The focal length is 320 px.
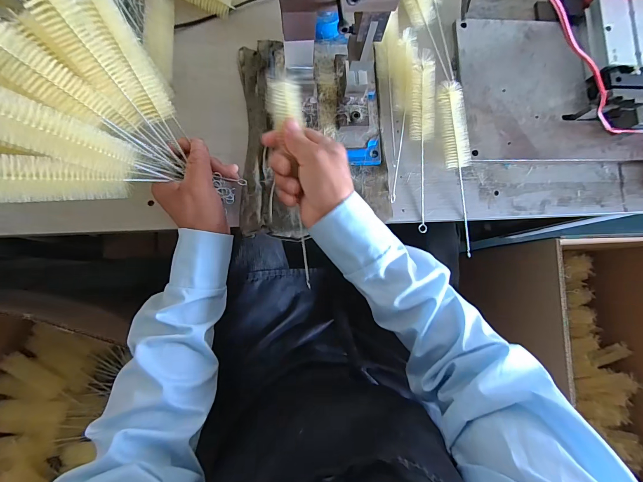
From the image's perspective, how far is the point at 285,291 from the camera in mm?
551

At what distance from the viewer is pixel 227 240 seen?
1.305 feet

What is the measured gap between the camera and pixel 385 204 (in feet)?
1.45

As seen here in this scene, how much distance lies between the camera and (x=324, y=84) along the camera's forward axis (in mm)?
416

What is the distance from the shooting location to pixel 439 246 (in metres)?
0.56

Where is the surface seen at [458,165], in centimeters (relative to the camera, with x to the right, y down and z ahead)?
(19.6, -10.7, 45.0)

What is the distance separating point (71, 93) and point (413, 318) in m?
0.39

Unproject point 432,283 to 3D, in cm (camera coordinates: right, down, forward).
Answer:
(11.9, 4.5, 33.6)

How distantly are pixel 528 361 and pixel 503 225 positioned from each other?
81.1cm

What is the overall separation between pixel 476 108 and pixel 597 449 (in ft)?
1.40

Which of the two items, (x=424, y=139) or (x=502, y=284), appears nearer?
(x=424, y=139)

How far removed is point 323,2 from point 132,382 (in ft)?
1.30

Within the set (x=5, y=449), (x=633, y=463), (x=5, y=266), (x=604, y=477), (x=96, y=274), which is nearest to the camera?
(x=604, y=477)

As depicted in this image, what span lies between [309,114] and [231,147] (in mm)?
123

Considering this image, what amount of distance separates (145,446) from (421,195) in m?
0.43

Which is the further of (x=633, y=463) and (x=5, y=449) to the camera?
(x=633, y=463)

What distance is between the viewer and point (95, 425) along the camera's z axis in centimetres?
33.1

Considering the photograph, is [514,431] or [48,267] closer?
[514,431]

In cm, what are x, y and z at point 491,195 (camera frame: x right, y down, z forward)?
(25.1, -6.7, 46.2)

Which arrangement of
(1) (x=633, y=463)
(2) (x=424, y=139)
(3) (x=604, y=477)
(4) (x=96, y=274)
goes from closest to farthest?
(3) (x=604, y=477) < (2) (x=424, y=139) < (1) (x=633, y=463) < (4) (x=96, y=274)

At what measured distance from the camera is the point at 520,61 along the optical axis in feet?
1.58

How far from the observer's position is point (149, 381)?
0.33 meters

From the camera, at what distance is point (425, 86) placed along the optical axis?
444 mm
